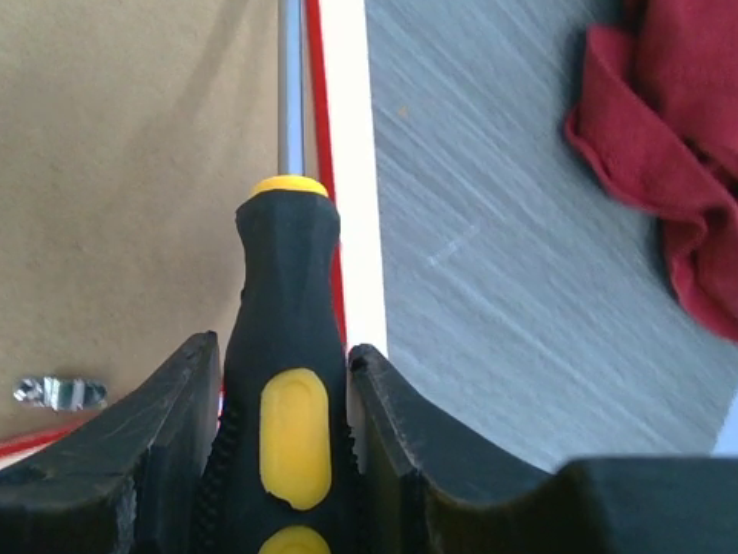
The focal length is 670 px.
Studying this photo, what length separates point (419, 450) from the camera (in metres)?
0.087

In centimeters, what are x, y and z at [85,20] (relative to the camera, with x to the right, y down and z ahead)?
(-7.1, -6.4, 15.8)

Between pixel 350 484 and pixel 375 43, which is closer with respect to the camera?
pixel 350 484

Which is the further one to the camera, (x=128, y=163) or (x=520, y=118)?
(x=520, y=118)

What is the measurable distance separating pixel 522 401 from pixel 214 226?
0.162 m

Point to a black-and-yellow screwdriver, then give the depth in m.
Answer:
(290, 300), 0.129 m

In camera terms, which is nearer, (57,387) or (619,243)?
(57,387)

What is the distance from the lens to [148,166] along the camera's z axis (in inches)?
6.87

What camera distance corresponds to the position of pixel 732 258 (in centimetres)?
29.8

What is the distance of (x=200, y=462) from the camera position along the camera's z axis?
0.122 metres

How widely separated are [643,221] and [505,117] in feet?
0.343

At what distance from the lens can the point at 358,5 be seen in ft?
0.666

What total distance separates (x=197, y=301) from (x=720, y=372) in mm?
314

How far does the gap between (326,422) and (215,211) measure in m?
0.094

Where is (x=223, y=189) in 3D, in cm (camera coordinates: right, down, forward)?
(-4.3, -2.5, 19.0)

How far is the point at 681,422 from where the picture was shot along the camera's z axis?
370mm

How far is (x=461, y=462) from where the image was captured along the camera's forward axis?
0.083 metres

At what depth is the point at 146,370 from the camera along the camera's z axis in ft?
0.604
